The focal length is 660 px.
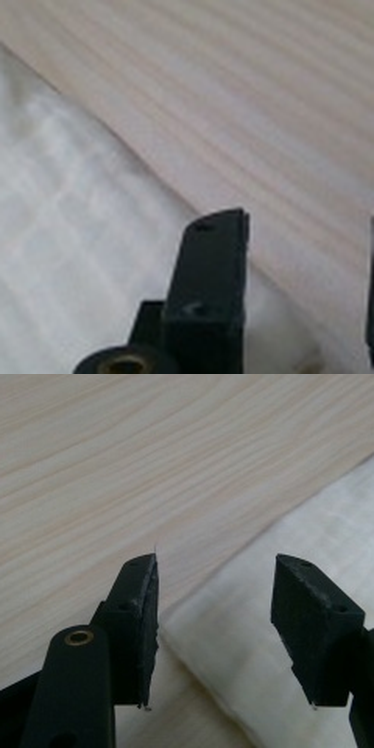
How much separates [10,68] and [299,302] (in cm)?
10.2

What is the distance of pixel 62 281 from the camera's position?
0.474 ft

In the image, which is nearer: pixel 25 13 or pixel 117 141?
pixel 117 141

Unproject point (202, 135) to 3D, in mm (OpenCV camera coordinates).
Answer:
(4, -12, 162)

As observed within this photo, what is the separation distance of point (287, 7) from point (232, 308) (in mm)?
129

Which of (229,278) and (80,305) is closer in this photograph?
(229,278)

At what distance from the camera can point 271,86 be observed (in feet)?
0.551

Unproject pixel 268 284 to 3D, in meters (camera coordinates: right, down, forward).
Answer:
(0.017, 0.020, 0.136)

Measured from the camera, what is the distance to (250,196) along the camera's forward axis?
5.92 inches

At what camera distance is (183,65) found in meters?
0.176

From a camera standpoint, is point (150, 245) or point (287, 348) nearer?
point (287, 348)

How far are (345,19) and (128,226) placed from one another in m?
0.083

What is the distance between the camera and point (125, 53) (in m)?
0.181

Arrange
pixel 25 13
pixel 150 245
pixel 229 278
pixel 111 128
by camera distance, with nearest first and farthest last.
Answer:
pixel 229 278 < pixel 150 245 < pixel 111 128 < pixel 25 13

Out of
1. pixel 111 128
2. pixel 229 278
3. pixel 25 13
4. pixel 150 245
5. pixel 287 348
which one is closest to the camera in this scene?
pixel 229 278

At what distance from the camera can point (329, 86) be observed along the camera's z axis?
165 millimetres

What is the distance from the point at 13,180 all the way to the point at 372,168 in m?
0.085

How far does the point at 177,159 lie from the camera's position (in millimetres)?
159

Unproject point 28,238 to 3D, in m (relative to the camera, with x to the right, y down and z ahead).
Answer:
(-0.035, 0.012, 0.152)

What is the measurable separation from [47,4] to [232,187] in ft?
0.278

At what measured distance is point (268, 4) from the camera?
0.185 meters

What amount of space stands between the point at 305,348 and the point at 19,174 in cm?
8.0

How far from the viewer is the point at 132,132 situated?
165 millimetres
